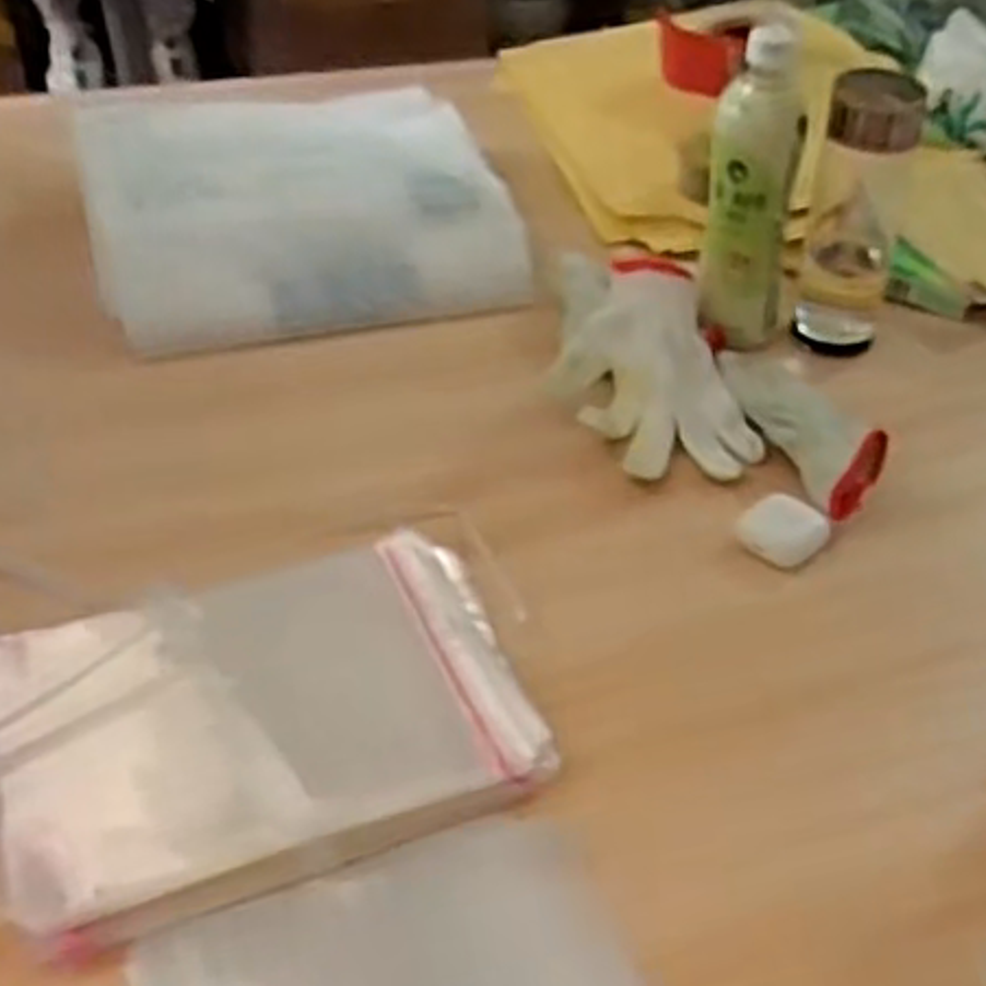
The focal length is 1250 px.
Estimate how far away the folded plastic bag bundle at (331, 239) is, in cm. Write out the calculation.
Endpoints: (87, 234), (503, 182)
True span ≈ 32.5 cm
Apparent span = √((503 − 87)² + (234 − 182)²) = 419 px
Depth = focal length × true span ÷ apparent span = 1250 × 32.5 ÷ 419 = 97.0 cm
